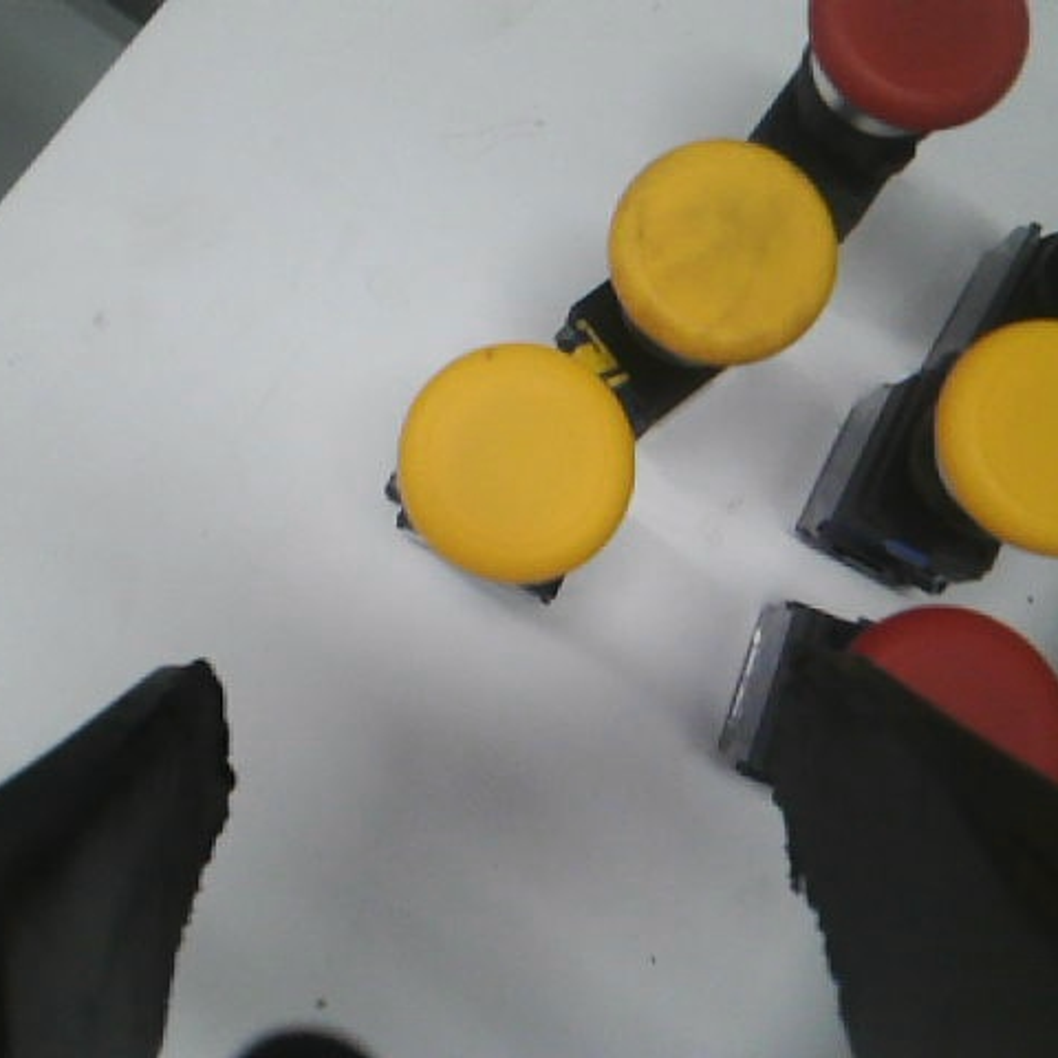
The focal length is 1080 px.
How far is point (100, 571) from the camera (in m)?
0.238
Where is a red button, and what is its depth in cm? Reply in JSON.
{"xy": [922, 65], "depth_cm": 18.4}
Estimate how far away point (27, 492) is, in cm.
24.0
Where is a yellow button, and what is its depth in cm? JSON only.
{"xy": [1054, 428], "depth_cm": 17.4}
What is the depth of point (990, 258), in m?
0.250
